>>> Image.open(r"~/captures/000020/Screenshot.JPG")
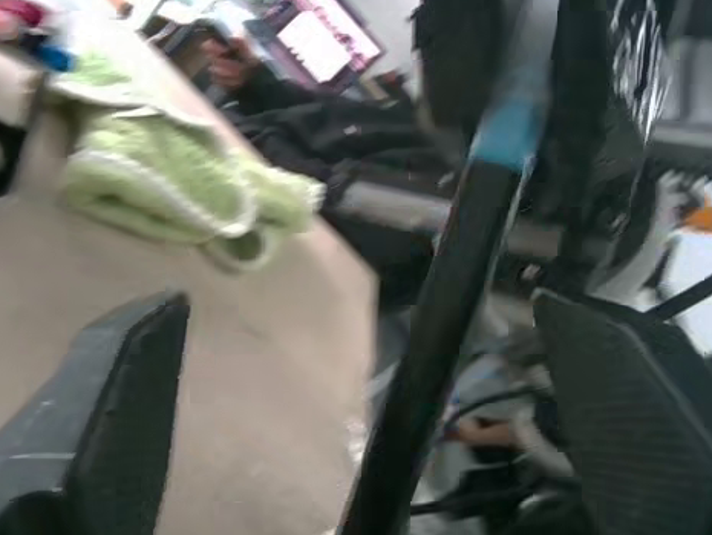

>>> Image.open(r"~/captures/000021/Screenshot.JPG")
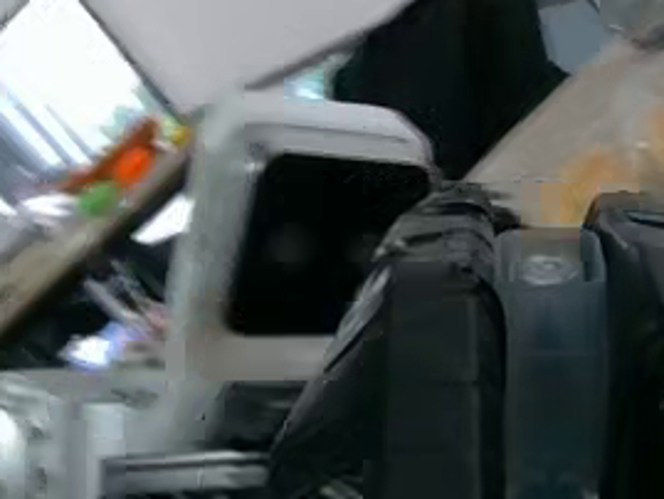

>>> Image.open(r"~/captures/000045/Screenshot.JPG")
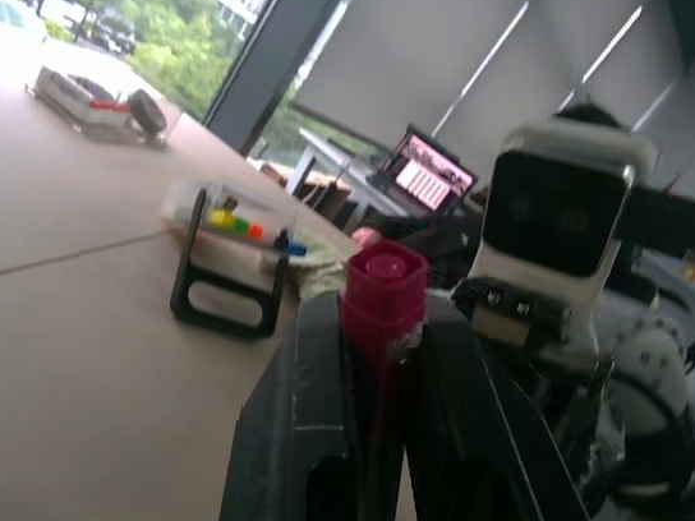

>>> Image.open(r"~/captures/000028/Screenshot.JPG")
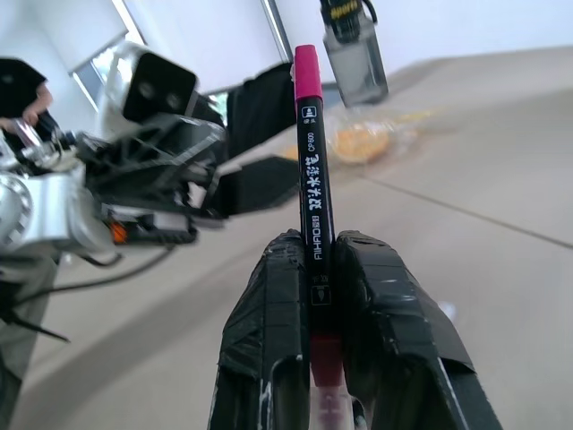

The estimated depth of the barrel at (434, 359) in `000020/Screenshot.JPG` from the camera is 95 mm.
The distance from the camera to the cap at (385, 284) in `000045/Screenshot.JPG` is 71 mm.
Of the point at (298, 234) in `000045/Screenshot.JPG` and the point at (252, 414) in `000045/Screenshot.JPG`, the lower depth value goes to the point at (252, 414) in `000045/Screenshot.JPG`.
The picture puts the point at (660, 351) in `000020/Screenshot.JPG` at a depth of 74 mm.
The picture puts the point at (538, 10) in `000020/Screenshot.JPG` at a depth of 111 mm.
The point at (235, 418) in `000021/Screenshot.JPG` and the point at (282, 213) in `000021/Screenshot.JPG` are 42 mm apart.
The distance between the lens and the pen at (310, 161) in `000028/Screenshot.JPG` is 94 mm.
